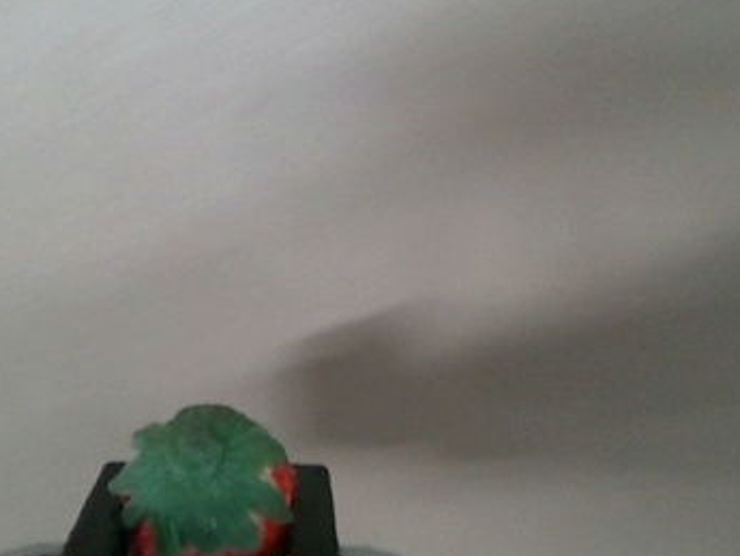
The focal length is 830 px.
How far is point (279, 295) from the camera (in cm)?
19.2
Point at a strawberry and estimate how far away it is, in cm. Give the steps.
Location: (209, 481)
Endpoints: (128, 528), (295, 489)
Apparent span = √((295 - 128)² + (528 - 489)²) = 171 px
Physical span ≈ 2.8 cm
Depth = focal length · physical span / apparent span = 830 · 2.8 / 171 = 13.6 cm
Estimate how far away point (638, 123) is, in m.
0.165
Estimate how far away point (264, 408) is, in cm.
20.1
